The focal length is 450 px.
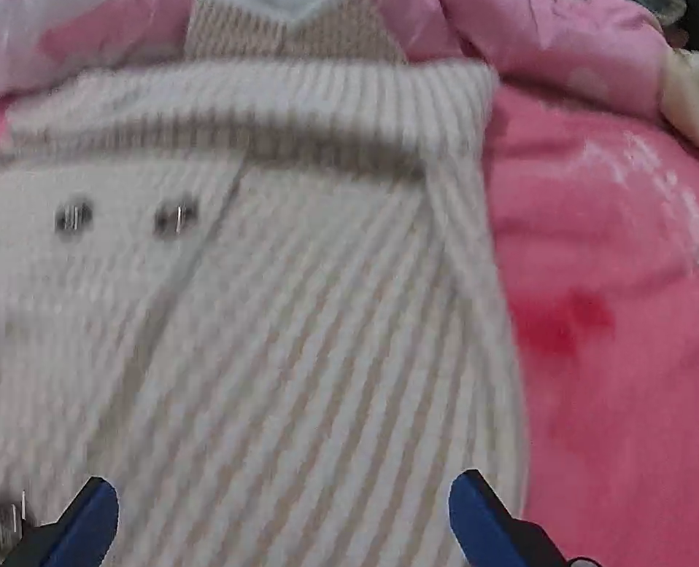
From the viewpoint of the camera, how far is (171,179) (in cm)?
26.4

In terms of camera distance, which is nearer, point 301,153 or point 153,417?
point 153,417

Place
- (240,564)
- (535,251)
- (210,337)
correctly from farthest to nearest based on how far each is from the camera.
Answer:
1. (535,251)
2. (210,337)
3. (240,564)

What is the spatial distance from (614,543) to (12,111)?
78.0 centimetres

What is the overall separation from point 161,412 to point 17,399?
0.250ft

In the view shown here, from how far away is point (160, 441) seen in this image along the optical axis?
14.8cm

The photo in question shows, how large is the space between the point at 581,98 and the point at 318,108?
349 millimetres

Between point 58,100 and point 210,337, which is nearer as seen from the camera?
point 210,337

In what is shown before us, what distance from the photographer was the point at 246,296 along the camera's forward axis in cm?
20.2

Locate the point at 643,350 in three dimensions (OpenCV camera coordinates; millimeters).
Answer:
(163, 28, 208)

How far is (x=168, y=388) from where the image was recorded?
0.538 feet

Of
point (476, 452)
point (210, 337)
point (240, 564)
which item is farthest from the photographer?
point (210, 337)

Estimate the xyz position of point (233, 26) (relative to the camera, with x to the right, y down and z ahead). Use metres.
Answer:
(-0.106, -0.273, 0.402)

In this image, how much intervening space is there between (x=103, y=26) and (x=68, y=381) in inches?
18.47

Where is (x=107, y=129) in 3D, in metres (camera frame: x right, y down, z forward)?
(-0.177, -0.126, 0.295)

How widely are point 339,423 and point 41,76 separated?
2.094 ft

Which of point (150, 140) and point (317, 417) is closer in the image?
point (317, 417)

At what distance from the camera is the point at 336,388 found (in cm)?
17.2

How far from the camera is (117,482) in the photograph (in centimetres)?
13.7

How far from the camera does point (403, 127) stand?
27.1cm

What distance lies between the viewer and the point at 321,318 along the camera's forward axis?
0.646 feet

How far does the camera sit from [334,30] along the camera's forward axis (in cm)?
38.9

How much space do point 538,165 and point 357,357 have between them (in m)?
0.23
